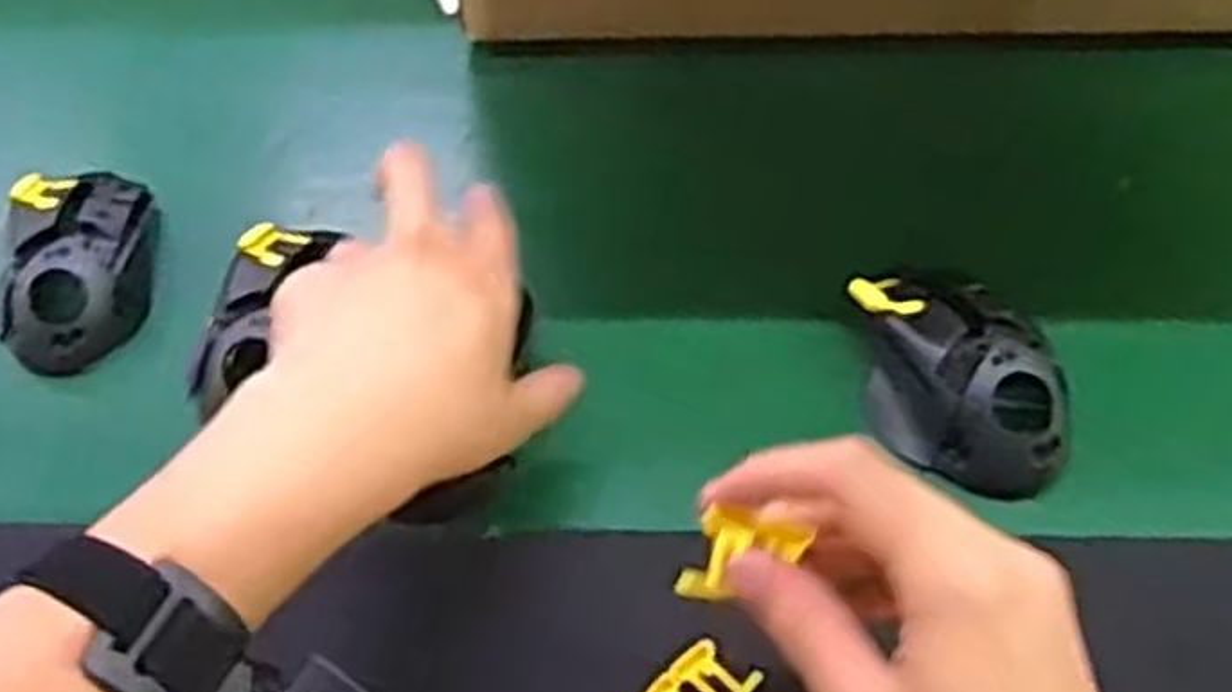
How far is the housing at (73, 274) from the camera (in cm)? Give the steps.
Edges: (73, 175), (73, 378)
Physical span ≈ 9.5 cm
Apparent span = 378 - 175 = 203 px
Focal length ≈ 1350 px
Distance from the camera = focal length × physical span / apparent span = 1350 × 9.5 / 203 = 63.2 cm
